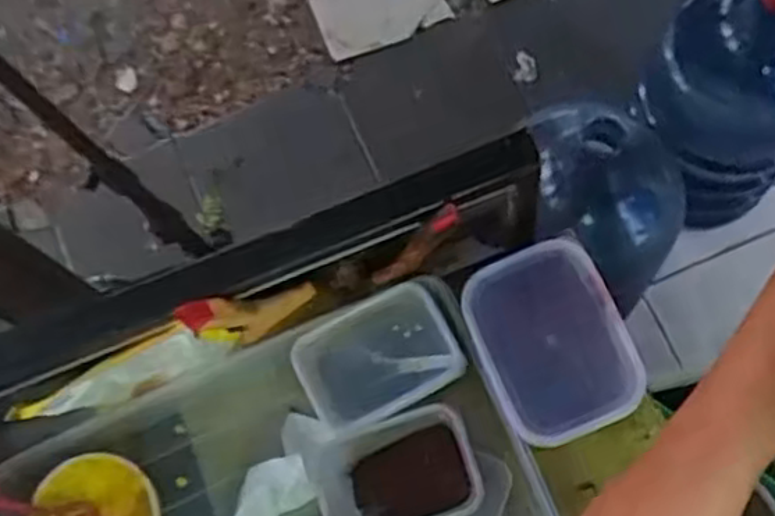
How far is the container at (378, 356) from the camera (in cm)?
62.6
